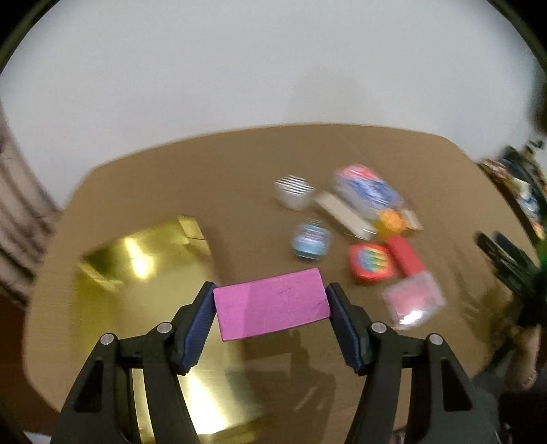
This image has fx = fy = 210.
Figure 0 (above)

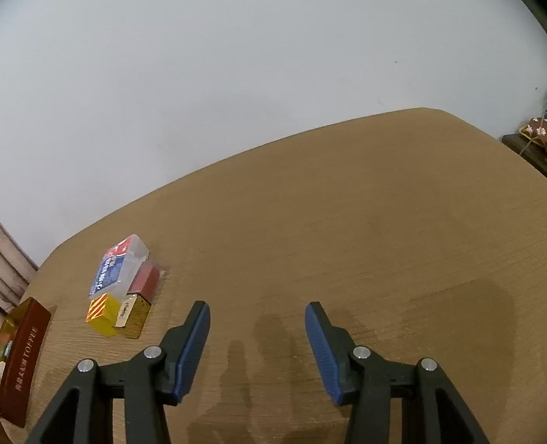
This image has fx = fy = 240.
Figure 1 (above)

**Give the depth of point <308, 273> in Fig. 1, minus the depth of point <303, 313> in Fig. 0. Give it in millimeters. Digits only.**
97

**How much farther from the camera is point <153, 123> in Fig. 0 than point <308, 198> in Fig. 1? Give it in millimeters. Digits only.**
141

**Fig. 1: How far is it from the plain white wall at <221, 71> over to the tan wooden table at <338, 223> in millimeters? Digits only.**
375

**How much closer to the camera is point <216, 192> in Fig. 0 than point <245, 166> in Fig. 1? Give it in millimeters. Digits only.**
64

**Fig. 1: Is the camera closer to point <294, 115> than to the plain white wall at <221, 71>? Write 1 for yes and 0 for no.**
0

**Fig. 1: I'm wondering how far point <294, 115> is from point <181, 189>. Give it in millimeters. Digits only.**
275

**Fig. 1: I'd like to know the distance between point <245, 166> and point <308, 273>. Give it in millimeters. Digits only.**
272

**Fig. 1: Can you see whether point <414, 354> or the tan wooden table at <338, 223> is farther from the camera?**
tan wooden table at <338, 223>

